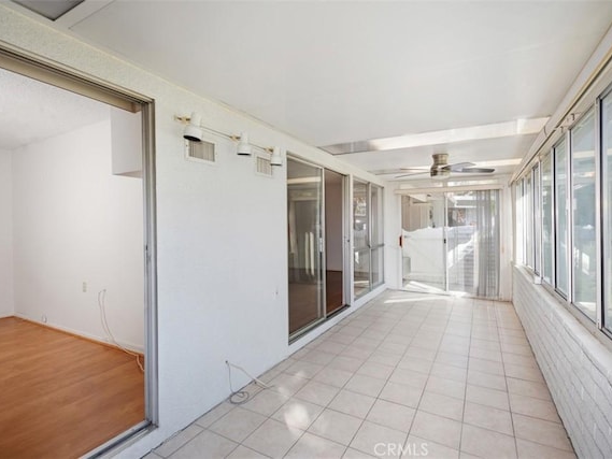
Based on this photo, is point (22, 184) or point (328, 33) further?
point (22, 184)

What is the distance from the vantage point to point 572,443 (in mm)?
1783

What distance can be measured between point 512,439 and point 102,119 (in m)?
4.79

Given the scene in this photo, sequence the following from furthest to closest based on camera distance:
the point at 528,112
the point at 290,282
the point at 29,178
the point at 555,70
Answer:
the point at 29,178 → the point at 290,282 → the point at 528,112 → the point at 555,70

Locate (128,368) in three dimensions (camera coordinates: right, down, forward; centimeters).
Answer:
(-176, 138, 300)

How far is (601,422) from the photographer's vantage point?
1.38 metres

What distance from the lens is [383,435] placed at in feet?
6.45

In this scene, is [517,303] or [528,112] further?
[517,303]

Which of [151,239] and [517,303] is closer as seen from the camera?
[151,239]

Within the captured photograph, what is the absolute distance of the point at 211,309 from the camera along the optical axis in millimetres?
2330

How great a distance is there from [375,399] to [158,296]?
6.07 feet

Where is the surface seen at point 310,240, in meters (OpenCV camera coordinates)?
(0.06, 0.14, 3.78)

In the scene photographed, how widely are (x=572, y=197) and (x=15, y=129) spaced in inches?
228

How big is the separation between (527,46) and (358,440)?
8.40 ft

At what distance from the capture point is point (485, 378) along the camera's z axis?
267 cm

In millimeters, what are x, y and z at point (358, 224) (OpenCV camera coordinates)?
(958, -99, 5288)

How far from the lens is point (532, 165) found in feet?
11.3

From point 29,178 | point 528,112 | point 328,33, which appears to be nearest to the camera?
point 328,33

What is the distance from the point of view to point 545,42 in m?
1.53

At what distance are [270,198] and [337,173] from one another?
190 centimetres

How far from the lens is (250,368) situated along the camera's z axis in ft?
8.88

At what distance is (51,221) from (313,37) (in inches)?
174

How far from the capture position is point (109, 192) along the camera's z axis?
352 cm
